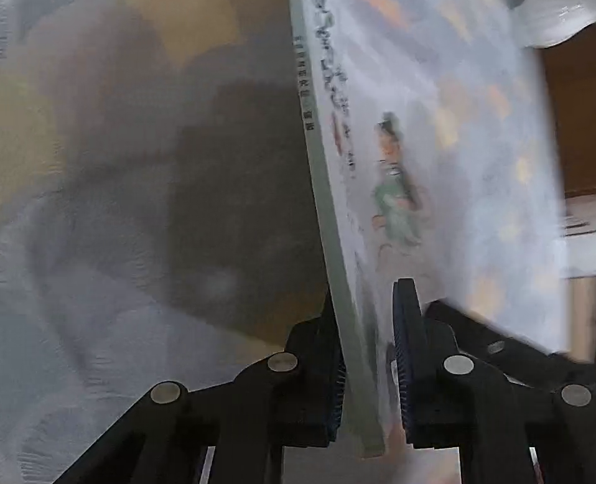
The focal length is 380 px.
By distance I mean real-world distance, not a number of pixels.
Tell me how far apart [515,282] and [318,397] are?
32.4 cm

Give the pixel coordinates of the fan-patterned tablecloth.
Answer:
[33,163]

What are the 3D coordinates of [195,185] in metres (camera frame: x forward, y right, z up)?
(0.134, -0.037, 0.019)

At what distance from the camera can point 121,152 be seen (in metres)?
0.115

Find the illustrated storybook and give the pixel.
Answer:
(368, 175)

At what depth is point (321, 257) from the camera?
17.0 cm

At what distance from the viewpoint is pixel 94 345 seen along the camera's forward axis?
0.349 feet

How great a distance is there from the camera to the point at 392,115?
0.209 meters

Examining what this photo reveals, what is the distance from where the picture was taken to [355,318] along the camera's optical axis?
0.083 meters

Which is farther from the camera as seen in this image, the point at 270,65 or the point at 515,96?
the point at 515,96

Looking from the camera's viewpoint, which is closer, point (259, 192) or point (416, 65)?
point (259, 192)

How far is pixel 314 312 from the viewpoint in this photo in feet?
0.544

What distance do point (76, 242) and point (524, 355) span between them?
167 millimetres

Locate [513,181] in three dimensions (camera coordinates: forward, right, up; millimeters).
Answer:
(345, 220, 58)

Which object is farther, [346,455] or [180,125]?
[346,455]

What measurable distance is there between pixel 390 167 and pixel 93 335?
163 millimetres

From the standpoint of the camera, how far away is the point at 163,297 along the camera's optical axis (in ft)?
0.406

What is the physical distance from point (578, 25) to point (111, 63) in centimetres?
65.2

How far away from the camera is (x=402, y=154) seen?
0.212 meters
